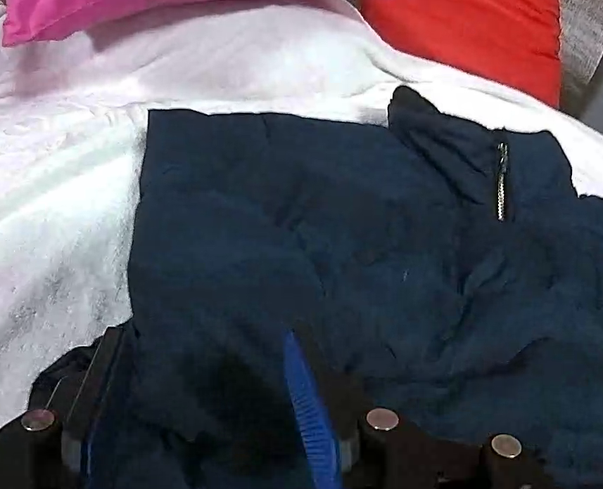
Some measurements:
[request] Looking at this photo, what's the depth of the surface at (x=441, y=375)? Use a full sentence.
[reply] Measured from the camera, the surface at (x=441, y=375) is 151 millimetres away.
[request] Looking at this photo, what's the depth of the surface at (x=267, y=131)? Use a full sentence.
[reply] Measured from the camera, the surface at (x=267, y=131) is 297 millimetres away.
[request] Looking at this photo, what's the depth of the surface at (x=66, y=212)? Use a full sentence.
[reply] Measured from the camera, the surface at (x=66, y=212) is 237 millimetres away.
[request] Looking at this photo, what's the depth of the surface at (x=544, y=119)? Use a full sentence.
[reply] Measured from the camera, the surface at (x=544, y=119) is 517 millimetres away.
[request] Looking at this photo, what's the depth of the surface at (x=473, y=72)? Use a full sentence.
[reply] Measured from the camera, the surface at (x=473, y=72) is 600 millimetres away.
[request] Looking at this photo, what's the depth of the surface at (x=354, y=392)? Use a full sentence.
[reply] Measured from the camera, the surface at (x=354, y=392) is 90 millimetres away.
